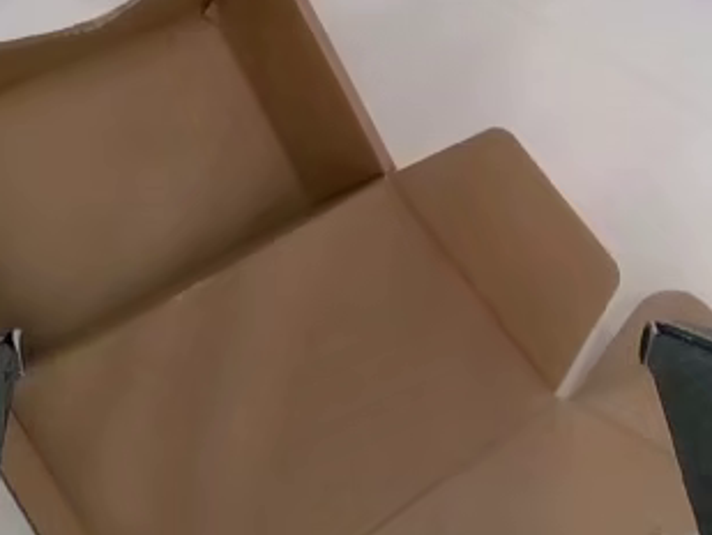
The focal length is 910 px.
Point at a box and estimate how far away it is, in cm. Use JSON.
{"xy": [298, 469], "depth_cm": 25.4}
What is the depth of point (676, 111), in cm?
39.0
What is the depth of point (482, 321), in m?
0.290
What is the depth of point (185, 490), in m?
0.243
